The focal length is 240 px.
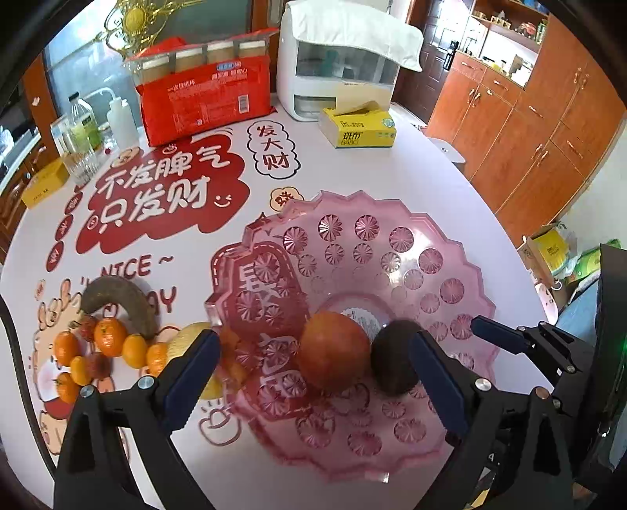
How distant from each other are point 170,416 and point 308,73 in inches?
20.78

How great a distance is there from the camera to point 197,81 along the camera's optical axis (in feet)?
1.056

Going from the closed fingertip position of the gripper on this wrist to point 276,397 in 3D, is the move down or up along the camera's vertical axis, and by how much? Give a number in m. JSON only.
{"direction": "down", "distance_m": 0.073}

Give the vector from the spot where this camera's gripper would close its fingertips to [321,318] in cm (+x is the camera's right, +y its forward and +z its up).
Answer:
(0.8, 6.1, -0.7)

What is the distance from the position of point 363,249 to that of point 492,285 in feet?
0.777

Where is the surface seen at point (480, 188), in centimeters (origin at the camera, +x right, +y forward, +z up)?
(132.1, 148.4, 61.0)

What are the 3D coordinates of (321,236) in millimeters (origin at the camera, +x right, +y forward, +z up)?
(10, 261, 33)

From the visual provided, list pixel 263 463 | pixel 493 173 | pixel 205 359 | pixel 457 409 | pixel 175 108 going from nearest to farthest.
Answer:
pixel 457 409 < pixel 205 359 < pixel 263 463 < pixel 175 108 < pixel 493 173

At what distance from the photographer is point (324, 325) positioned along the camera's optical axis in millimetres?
187

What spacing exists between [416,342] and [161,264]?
0.292 metres

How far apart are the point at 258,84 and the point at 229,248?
15.03 inches

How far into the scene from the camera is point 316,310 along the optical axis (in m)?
0.257

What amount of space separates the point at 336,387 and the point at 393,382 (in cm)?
5.0

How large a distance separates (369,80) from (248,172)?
0.347 meters

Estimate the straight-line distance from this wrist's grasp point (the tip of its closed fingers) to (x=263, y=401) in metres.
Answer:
0.084

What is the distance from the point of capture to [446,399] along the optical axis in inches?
2.78

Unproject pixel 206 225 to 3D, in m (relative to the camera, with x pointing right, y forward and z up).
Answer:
(-0.142, 0.301, 0.055)

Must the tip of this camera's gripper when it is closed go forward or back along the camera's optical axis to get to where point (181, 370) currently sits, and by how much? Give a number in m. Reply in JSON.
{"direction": "back", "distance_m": 0.053}

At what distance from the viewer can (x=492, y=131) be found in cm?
117.7

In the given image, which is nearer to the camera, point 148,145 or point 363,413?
point 363,413

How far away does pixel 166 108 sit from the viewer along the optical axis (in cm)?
33.2

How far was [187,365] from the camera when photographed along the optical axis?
8.2 centimetres

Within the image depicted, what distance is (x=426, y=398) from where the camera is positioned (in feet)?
0.616

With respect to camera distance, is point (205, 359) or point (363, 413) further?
point (363, 413)

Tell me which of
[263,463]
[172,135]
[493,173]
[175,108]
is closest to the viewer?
[263,463]

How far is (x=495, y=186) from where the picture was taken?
133.9 cm
